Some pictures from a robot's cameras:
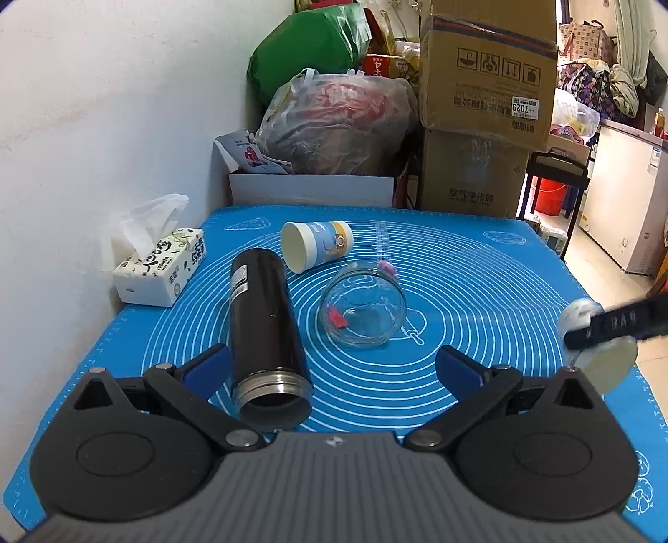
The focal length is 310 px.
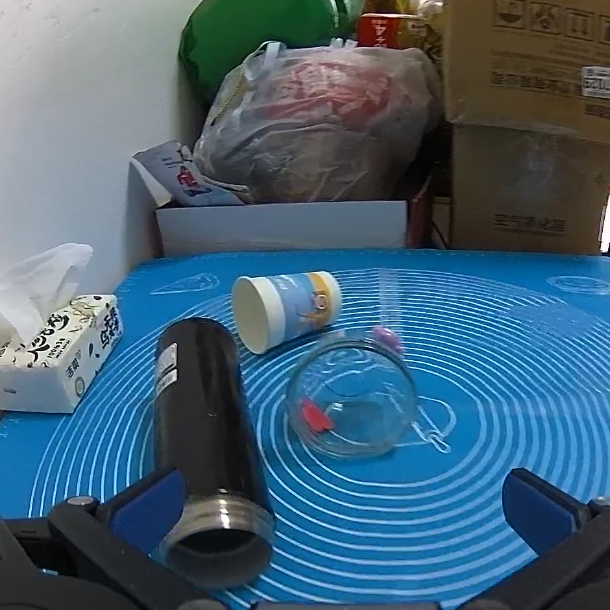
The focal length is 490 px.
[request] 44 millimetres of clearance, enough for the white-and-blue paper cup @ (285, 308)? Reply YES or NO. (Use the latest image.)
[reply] NO
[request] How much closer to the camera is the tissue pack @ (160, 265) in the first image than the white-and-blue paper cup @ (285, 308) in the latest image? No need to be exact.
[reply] 65 millimetres
